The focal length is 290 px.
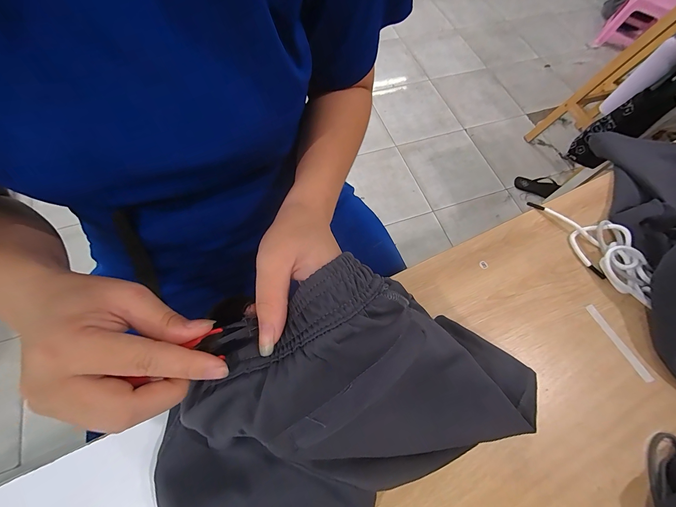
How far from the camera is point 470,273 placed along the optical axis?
1.251 feet

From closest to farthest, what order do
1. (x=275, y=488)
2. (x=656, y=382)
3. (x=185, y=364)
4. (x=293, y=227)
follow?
(x=185, y=364) < (x=293, y=227) < (x=275, y=488) < (x=656, y=382)

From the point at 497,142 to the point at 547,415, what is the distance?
1575mm

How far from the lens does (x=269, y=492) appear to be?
0.244 metres

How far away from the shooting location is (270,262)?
0.196 metres

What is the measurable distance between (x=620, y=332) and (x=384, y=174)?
114.0 centimetres

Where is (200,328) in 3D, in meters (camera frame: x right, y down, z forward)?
(-0.088, 0.047, 0.184)

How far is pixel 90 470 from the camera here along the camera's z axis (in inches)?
46.56

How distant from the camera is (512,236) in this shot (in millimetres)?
404

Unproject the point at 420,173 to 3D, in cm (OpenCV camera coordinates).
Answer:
(39.9, -38.9, 140.3)

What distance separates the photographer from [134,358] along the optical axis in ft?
0.511

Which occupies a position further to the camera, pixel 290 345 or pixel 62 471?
pixel 62 471

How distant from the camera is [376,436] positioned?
221 mm

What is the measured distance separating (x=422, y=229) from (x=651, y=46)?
1.070 m

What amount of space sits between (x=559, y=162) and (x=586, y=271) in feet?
4.760

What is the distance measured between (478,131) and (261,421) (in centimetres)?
169.8

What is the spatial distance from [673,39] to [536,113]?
0.858 metres

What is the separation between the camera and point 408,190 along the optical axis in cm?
136.1

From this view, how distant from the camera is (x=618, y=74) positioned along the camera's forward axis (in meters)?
1.354

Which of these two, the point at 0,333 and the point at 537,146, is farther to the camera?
the point at 537,146

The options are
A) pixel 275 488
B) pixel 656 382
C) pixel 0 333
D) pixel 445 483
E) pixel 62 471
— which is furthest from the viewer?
pixel 62 471

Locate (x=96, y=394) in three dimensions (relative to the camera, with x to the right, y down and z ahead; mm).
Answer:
(-127, 74, 153)

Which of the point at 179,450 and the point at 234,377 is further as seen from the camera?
the point at 179,450
